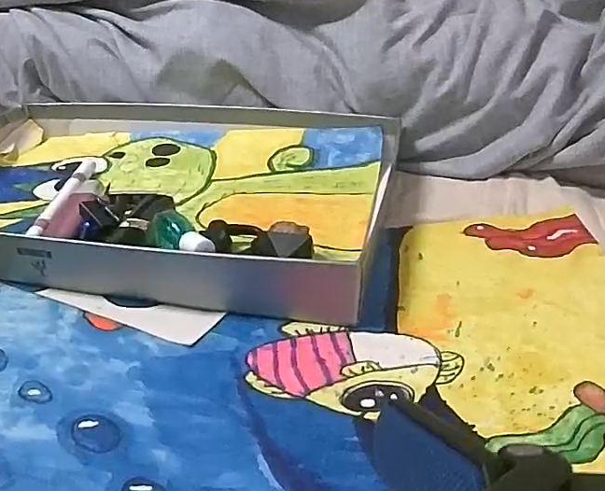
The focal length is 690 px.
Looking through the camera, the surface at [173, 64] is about 53.8 cm away.
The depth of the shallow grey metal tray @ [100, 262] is 34.4 cm.
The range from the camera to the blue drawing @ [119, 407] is 27.5 cm.
